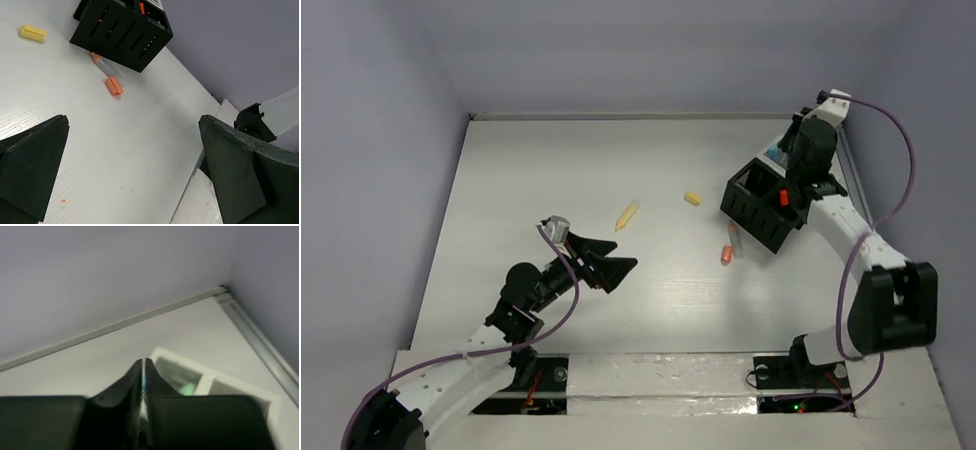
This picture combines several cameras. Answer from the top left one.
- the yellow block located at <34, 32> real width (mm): 26
